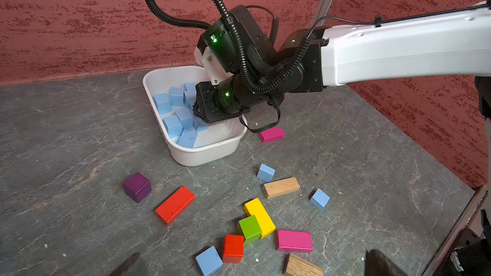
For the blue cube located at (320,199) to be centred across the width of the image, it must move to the left.
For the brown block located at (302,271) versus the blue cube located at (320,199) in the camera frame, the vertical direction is down.
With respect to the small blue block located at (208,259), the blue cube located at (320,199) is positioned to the right in the frame.
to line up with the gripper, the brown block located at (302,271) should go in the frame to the left.
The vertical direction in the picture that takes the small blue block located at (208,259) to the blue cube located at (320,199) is up.
